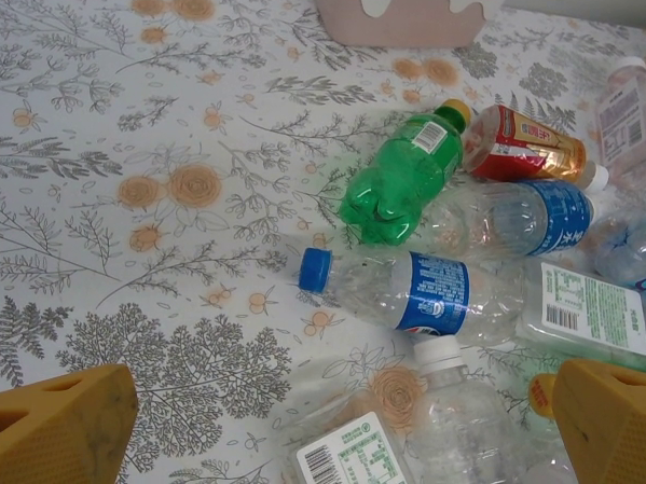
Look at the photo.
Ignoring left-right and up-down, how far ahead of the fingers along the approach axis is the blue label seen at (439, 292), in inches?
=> 6.6 in
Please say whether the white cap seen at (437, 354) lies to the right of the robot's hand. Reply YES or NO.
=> YES
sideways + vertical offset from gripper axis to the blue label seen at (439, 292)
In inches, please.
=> Right 2.6 in and down 3.6 in
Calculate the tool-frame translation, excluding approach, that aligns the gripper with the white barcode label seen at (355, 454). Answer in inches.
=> Right 0.3 in and down 5.9 in
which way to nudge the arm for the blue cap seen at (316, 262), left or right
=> Left
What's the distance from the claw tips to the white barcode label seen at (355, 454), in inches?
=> 7.0 in
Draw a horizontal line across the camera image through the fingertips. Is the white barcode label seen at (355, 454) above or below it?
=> Below
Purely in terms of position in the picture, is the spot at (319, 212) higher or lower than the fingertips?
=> Higher
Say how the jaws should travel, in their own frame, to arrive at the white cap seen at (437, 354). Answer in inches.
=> Right 2.5 in, down 4.9 in and forward 5.8 in
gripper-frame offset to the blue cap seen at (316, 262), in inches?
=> Left 0.7 in, down 3.0 in and forward 7.1 in
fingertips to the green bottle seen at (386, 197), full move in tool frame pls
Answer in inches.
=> Right 1.3 in, down 1.6 in and forward 8.5 in
